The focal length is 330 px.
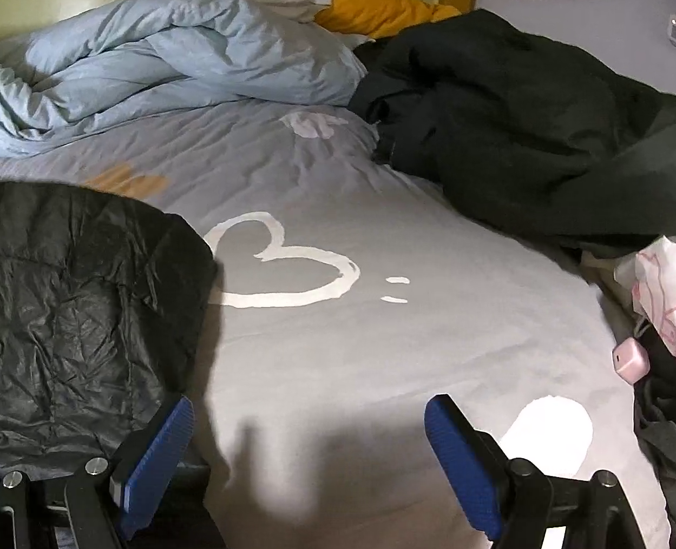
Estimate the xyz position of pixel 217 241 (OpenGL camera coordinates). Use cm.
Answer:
(-10.5, 3.0, -28.0)

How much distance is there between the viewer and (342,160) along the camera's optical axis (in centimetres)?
43.1

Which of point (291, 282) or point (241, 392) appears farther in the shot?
point (291, 282)

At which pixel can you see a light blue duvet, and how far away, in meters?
(120, 61), 0.426 meters

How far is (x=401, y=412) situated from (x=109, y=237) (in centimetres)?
21.3

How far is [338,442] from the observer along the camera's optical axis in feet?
0.552

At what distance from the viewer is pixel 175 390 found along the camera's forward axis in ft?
0.464

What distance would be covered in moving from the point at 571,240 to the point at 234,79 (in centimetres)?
57.1

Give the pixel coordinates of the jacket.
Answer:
[28,288]

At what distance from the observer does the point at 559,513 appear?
0.053 metres

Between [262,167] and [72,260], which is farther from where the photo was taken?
[262,167]

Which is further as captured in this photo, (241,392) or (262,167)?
(262,167)

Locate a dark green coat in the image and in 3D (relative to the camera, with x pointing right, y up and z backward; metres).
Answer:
[553, 125], at (0.188, 0.133, -0.224)

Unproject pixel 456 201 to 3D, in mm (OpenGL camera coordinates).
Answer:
(133, 83, -353)

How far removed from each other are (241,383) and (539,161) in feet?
0.984

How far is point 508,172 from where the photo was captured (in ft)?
0.910

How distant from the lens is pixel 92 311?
143 mm

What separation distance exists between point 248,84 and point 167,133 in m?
0.177

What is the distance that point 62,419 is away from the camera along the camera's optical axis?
112 mm

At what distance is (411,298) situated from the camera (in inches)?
9.97
